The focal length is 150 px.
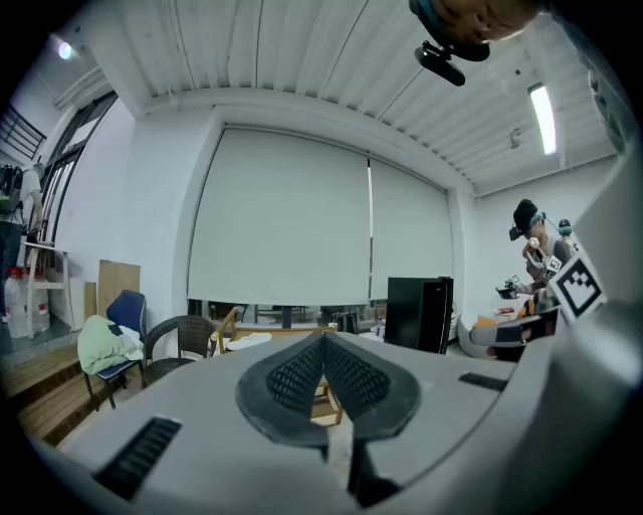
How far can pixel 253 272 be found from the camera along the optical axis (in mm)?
1259

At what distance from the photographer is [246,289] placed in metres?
1.227

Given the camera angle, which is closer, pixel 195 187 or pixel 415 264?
pixel 195 187

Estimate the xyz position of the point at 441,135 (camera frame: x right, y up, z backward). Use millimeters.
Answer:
(1743, 1776, -1496)

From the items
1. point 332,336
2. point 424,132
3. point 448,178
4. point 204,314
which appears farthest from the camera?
point 448,178

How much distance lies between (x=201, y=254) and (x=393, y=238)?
203.6cm

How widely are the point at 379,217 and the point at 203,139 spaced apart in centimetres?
204.0

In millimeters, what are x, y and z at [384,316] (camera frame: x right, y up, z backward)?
(877, -827, -1959)

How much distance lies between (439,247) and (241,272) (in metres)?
2.715

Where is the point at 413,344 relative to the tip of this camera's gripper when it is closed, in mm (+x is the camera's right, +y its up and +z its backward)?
(695, -615, -856)

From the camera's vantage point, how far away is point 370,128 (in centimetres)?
149.6

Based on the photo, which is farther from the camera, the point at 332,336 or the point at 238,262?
the point at 238,262

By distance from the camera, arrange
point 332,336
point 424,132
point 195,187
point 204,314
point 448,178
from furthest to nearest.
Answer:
point 448,178 → point 424,132 → point 204,314 → point 195,187 → point 332,336

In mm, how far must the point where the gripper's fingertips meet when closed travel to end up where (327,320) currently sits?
1794

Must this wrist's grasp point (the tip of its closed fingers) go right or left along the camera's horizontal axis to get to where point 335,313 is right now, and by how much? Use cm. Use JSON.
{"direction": "right", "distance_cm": 12.5}

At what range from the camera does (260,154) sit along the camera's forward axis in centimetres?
135.6

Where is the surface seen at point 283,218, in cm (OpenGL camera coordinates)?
(-35.3, 36.2, -137.7)

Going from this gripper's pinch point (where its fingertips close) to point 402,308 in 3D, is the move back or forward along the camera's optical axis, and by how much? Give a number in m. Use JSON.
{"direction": "forward", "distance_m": 1.026}

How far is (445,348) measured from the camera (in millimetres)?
1042

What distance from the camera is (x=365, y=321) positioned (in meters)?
1.913

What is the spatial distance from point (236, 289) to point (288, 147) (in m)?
1.564

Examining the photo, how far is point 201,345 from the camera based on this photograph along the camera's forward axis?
33.12 inches

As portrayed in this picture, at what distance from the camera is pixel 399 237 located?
1784mm

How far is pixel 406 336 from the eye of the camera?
104.9cm

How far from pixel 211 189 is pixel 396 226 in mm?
2093

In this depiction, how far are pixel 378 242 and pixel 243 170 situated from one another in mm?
1629

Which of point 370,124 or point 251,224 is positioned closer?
point 251,224
